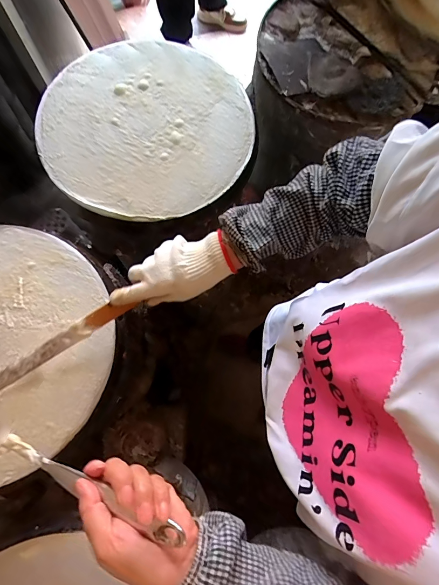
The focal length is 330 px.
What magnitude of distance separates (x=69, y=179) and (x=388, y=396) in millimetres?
574

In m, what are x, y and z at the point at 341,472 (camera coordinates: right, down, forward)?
(0.106, 0.157, 0.285)

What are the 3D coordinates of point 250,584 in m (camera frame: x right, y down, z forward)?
(0.026, 0.244, 0.272)

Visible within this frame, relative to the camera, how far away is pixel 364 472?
0.869 feet

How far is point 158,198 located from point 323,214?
11.69 inches

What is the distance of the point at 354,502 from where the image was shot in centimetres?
26.7

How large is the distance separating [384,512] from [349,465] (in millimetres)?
41

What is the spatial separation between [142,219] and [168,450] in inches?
27.22

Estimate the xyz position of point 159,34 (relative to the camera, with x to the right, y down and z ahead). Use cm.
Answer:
(-35.1, -152.3, 191.7)

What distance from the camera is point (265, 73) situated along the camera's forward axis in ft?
2.280

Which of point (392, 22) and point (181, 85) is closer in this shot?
point (181, 85)

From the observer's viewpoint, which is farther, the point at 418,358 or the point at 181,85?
the point at 181,85

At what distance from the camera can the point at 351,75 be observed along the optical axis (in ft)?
2.185

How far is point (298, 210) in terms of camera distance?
39.6cm

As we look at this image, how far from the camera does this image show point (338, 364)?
300 millimetres

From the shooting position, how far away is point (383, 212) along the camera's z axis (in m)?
0.310

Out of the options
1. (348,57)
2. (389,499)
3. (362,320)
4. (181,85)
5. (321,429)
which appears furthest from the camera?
(348,57)

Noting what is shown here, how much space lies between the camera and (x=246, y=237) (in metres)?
0.412

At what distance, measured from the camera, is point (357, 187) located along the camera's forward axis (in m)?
0.345

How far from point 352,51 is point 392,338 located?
0.768m

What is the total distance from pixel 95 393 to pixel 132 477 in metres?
0.229

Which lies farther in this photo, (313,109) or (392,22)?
(392,22)

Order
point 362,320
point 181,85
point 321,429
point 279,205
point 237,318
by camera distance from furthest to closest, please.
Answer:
1. point 237,318
2. point 181,85
3. point 279,205
4. point 321,429
5. point 362,320
